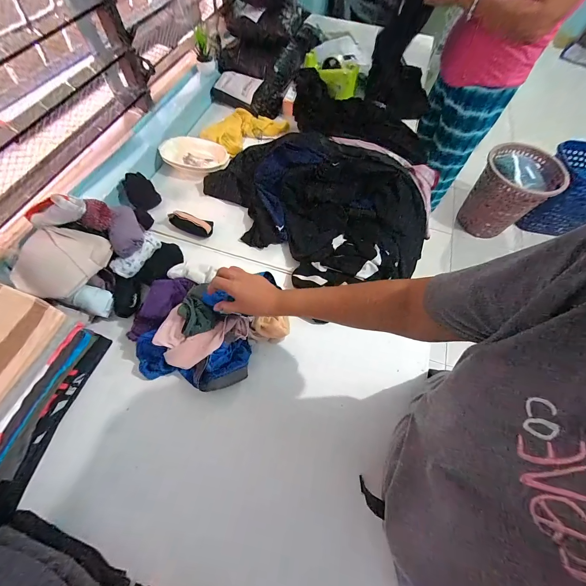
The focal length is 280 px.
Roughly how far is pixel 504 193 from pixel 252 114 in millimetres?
1214

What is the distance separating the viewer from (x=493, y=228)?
1.546m

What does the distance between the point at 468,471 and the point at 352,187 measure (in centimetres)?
61.5

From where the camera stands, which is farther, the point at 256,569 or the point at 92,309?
the point at 92,309

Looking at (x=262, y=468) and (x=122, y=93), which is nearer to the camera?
(x=262, y=468)

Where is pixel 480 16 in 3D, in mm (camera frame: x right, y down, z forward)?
(462, -681, 688)

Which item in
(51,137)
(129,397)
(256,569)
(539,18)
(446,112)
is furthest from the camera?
(446,112)

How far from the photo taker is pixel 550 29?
77.3cm

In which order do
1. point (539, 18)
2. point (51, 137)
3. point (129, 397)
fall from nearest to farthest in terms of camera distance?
1. point (129, 397)
2. point (51, 137)
3. point (539, 18)

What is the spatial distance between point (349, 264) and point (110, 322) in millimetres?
523

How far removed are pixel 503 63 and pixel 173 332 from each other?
3.838 feet

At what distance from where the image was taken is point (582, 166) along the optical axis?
56.23 inches

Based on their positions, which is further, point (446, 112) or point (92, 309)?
point (446, 112)

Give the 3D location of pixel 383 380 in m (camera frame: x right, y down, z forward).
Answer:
(0.181, 0.174, 0.557)

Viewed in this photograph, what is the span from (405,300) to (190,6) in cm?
131.4

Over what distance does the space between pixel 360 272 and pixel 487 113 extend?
0.909 meters

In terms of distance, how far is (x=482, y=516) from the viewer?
0.212 meters

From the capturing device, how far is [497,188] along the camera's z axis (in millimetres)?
1328

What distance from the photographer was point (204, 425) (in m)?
0.523

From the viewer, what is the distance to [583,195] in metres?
1.428

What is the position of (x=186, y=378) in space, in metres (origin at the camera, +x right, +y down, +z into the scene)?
(-0.204, 0.164, 0.538)

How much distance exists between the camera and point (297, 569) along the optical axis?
454 millimetres

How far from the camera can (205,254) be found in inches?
26.51
